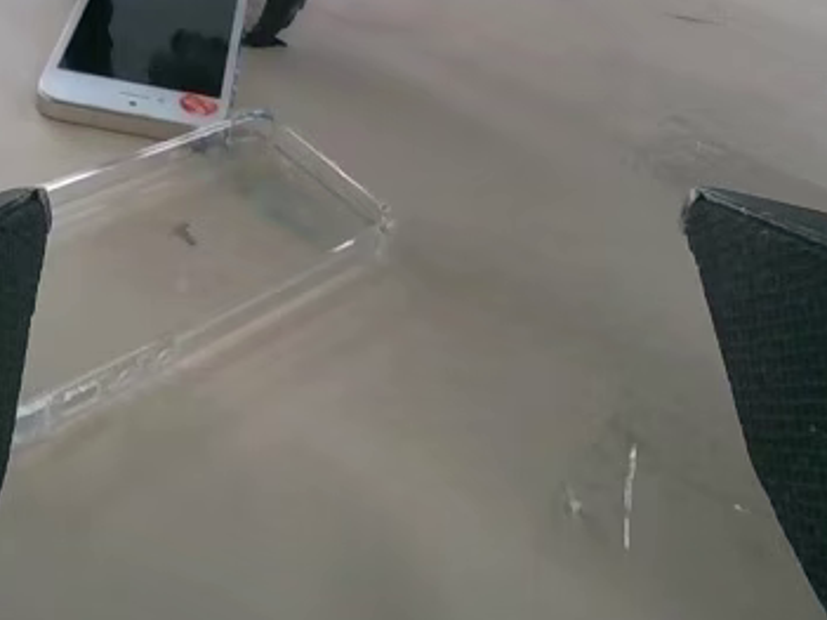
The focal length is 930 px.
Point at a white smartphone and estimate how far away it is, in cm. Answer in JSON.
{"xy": [147, 50], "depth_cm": 27.4}
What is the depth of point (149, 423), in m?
0.18
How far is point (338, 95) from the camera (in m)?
0.29
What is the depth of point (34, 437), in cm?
16.6
